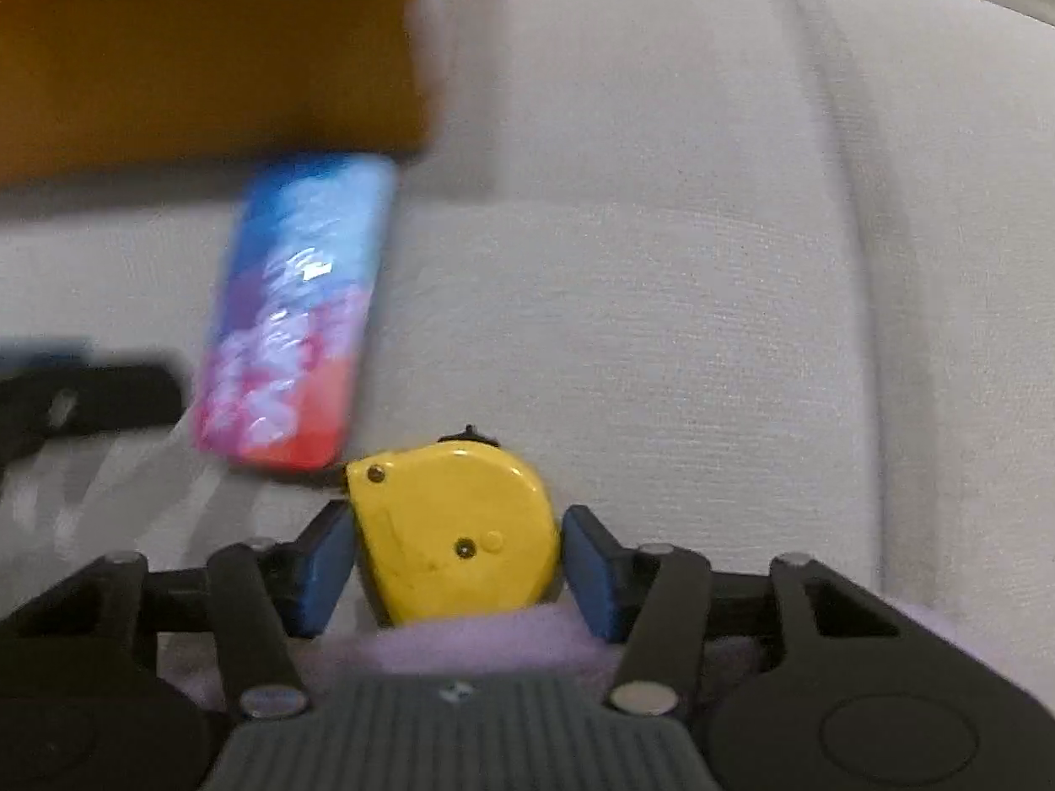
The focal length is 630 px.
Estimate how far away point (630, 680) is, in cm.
6.2
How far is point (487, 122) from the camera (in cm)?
21.8
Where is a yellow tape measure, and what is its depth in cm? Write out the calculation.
Position in the image: (460, 532)
Opposite edges: (368, 555), (549, 501)
Size in pixels = √((549 - 368)² + (555 - 501)²) = 189 px
Actual size ≈ 4.0 cm
Distance from the camera = focal length · actual size / size in pixels = 630 · 4.0 / 189 = 13.3 cm
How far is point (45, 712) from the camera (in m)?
0.046
